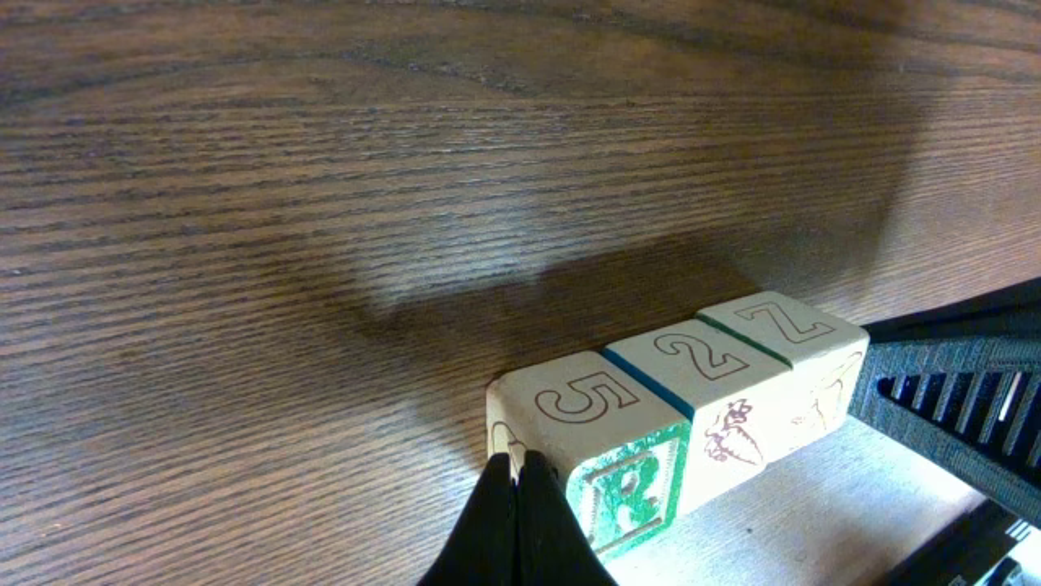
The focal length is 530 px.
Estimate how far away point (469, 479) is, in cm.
12.0
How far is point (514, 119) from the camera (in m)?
0.095
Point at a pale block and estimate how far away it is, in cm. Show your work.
Position in the image: (573, 409)
Opposite edges: (517, 370), (674, 517)
Size in pixels = √((674 − 517)² + (517 − 370)²) = 215 px
Physical size ≈ 4.4 cm
Depth = focal length × physical size / size in pixels = 530 × 4.4 / 215 = 10.8 cm
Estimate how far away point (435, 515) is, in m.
0.118
